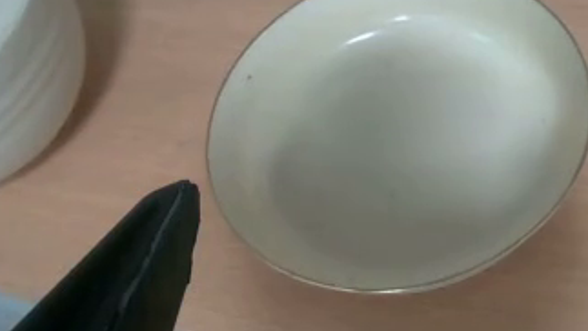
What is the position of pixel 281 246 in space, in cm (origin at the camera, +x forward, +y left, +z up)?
(22.7, 0.4, -3.1)

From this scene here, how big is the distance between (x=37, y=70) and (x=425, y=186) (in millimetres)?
158

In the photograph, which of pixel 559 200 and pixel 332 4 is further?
pixel 332 4

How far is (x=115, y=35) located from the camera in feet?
1.11

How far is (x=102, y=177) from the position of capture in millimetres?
285

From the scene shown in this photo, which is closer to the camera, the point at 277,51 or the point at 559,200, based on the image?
the point at 559,200

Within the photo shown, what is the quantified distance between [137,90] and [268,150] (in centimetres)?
8.5

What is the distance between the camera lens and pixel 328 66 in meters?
0.28

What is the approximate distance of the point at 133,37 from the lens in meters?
0.33

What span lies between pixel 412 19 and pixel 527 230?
0.388 feet

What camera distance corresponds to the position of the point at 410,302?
8.21 inches

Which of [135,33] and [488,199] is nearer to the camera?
[488,199]

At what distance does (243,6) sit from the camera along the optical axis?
0.32 meters

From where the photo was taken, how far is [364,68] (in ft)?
0.90

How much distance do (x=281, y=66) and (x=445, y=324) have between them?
0.447ft

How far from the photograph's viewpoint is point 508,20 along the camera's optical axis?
0.24m

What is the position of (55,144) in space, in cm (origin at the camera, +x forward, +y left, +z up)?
(30.6, 11.2, 0.9)

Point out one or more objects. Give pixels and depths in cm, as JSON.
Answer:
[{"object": "shallow bowl", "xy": [397, 122], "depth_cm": 25.2}]
